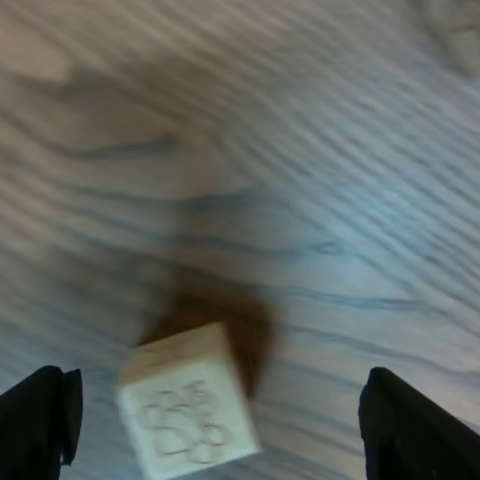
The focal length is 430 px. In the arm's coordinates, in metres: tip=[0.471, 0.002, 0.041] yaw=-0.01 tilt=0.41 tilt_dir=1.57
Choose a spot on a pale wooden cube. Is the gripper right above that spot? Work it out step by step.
Pale wooden cube: pixel (182, 398)
Where the gripper would land: (201, 371)
Gap right in the picture: about -0.005 m
Gap up in the picture: about -0.007 m
Picture right, in the arm's axes = (cos(yaw), sin(yaw)) = (cos(-0.01), sin(-0.01)) = (1.000, -0.010)
Picture up, in the arm's axes = (-sin(yaw), cos(yaw)) = (0.010, 1.000)
Move = gap right * picture right + gap up * picture up = -0.005 * (1.000, -0.010) + (-0.007) * (0.010, 1.000) = (-0.005, -0.007) m
Target = tip + move = (0.471, 0.002) + (-0.005, -0.007) = (0.466, -0.005) m
Length of the move = sqrt((-0.005)^2 + (-0.007)^2) = 0.009 m
Lined up (within 0.02 m)? 0.009 < 0.02, so yes
